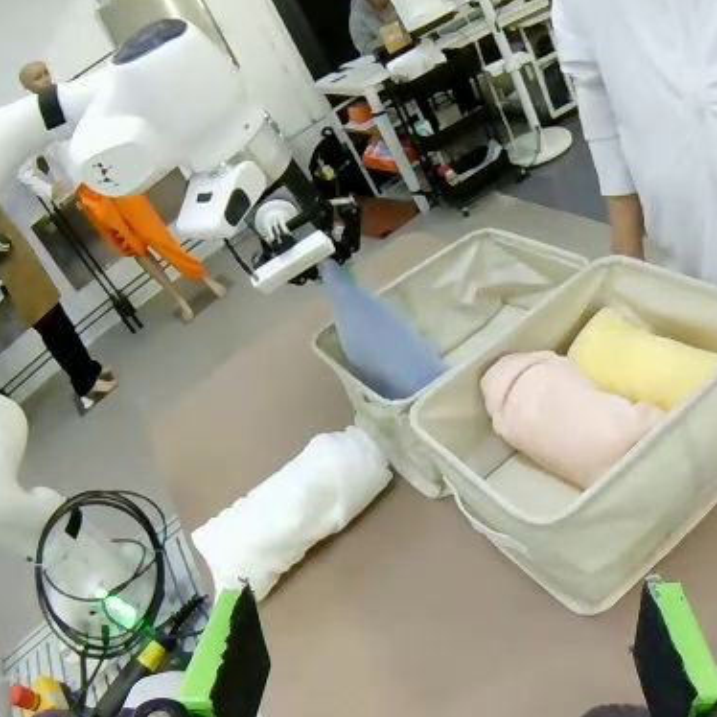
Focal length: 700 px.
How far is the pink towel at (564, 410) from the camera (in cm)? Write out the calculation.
True span ≈ 9.3 cm
Edge pixels: (537, 462), (583, 376)
Apparent span = √((583 - 537)² + (462 - 376)²) = 98 px
Distance = focal length · true span / apparent span = 700 · 9.3 / 98 = 66.4 cm
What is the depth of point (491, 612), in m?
0.61
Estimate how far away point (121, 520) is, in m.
2.58
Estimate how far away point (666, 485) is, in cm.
52.7
